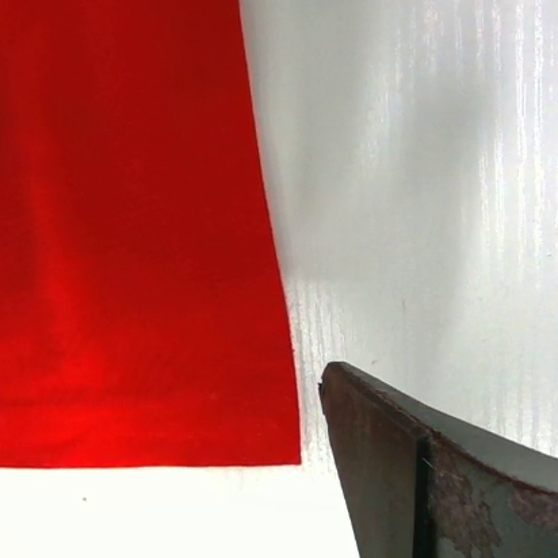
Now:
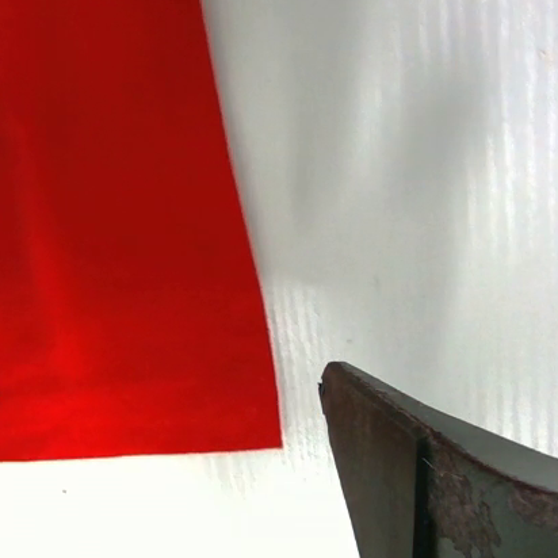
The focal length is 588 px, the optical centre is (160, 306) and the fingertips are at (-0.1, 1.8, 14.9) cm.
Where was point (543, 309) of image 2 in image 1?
[549, 315]
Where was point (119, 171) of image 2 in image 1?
[147, 179]
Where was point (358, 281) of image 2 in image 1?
[368, 284]
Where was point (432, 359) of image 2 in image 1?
[440, 363]
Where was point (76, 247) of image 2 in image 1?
[99, 257]
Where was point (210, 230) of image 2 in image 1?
[236, 235]
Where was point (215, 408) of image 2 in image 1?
[236, 420]
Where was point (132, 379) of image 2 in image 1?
[152, 390]
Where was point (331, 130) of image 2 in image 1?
[348, 136]
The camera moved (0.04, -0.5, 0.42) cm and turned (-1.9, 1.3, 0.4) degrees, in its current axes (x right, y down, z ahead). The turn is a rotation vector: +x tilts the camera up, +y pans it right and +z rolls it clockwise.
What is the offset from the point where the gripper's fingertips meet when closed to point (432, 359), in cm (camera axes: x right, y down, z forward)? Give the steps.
Match in image 1: (440, 363)
Lens distortion: small
Corrected for the turn = (440, 363) rotated by (1.9, -1.3, -0.4) degrees = (423, 341)
Disparity in y = 341 - 359 = -18 px
Pixels from centre = 341 - 306 = 35 px
Depth = (focal length * move down - pixels from centre * move ahead) / disparity = (588 * (-0.5) - 35 * 0.42) / (-18) = (-294 - 14.7) / (-18) = -308.7 / (-18) = 17.1 cm
Right of the camera = (x - centre x) * depth / focal length = (432 - 160) * 17.1 / 588 = 7.9 cm
Down from the camera = (y - centre y) * depth / focal length = (359 - 306) * 17.1 / 588 = 1.5 cm
From the fingertips = (right, down, depth) - fingertips = (7.9, 1.5, 17.1) - (-0.1, 1.8, 14.9) = (8.0, -0.3, 2.2) cm
Between the fingers? no
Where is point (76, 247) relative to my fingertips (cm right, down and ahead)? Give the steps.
Match in image 1: (99, 257)
Lens distortion: small
Corrected for the turn = (99, 257) rotated by (1.9, -1.3, -0.4) degrees = (85, 238)
Disparity in x = 85 - 76 = 9 px, too small to triangulate
Estimated depth: about 17.6 cm
Right of the camera = (x - centre x) * depth / focal length = (76 - 160) * 17.6 / 588 = -2.5 cm
Down from the camera = (y - centre y) * depth / focal length = (247 - 306) * 17.6 / 588 = -1.8 cm
From the fingertips = (right, down, depth) - fingertips = (-2.5, -1.8, 17.6) - (-0.1, 1.8, 14.9) = (-2.4, -3.6, 2.7) cm
Between the fingers? no
